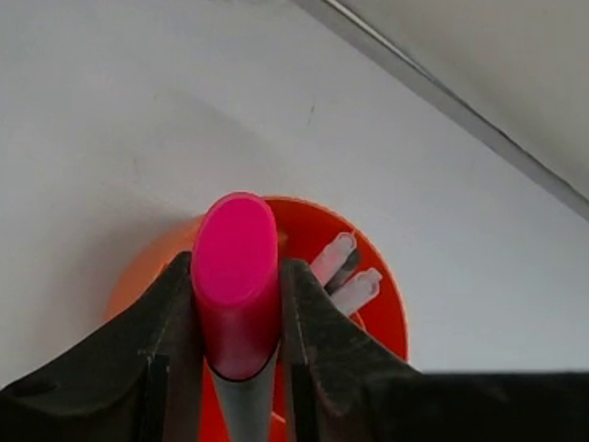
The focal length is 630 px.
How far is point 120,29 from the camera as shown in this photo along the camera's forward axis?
37.8 centimetres

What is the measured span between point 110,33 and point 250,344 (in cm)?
30.2

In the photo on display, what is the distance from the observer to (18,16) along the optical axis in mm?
349

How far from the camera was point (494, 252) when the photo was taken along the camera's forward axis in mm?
510

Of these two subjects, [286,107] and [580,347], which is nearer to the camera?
[286,107]

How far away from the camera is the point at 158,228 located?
376mm

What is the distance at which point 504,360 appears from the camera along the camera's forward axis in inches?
19.70

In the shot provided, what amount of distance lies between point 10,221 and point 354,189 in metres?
0.228

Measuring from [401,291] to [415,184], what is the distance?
8.1cm

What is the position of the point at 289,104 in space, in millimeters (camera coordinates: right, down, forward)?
(-4, -80, 432)

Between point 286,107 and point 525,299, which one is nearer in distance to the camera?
point 286,107

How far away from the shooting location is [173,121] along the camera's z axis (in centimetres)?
38.9

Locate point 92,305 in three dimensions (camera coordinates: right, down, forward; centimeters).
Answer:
(-11.4, 4.7, 35.2)

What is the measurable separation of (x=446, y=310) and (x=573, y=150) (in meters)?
0.183

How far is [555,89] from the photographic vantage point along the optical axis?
1.555 ft

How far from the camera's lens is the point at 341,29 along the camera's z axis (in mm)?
464

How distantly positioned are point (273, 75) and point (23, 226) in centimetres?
19.1

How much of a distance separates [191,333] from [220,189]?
0.915ft

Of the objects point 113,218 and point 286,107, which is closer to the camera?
point 113,218

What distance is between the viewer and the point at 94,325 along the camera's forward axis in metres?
0.351

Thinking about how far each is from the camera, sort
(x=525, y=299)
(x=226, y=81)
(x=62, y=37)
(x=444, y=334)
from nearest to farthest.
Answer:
1. (x=62, y=37)
2. (x=226, y=81)
3. (x=444, y=334)
4. (x=525, y=299)

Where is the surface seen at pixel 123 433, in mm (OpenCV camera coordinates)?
(-20, 25, 73)

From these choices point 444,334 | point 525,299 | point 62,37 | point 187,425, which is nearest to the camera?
point 187,425
